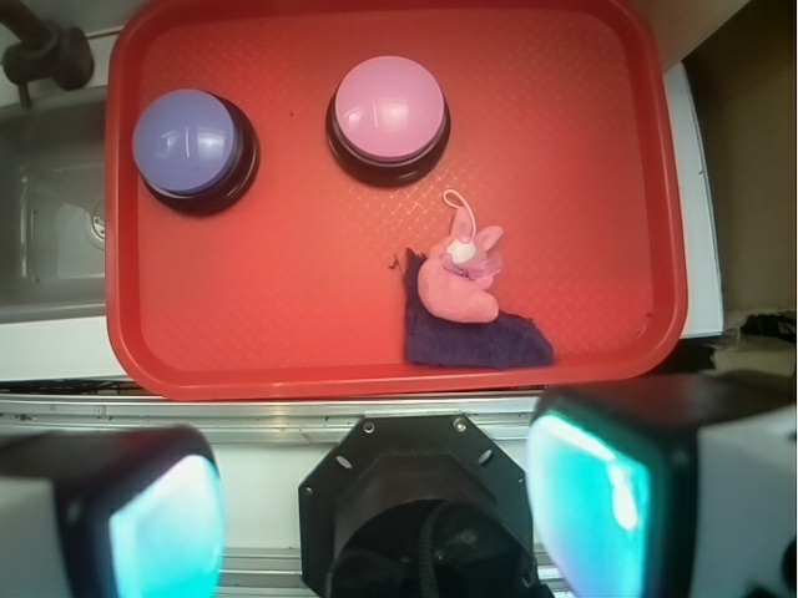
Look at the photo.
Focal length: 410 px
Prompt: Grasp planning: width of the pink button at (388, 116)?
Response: 0.074 metres

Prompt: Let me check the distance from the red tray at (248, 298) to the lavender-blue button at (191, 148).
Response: 0.105 metres

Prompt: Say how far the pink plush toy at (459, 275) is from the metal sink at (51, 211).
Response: 0.302 metres

